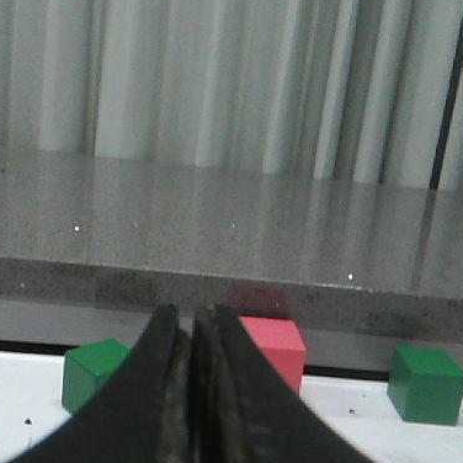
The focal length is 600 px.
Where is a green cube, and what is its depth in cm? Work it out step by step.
Location: (427, 381)
Edge pixels: (423, 421), (430, 349)
Size in pixels = √((430 - 423)² + (421 - 349)²) = 72 px
Actual size ≈ 6.4 cm
Distance = focal length · actual size / size in pixels = 600 · 6.4 / 72 = 53.3 cm
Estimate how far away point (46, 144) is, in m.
1.169
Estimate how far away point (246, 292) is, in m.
0.572
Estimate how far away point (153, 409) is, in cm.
7.9
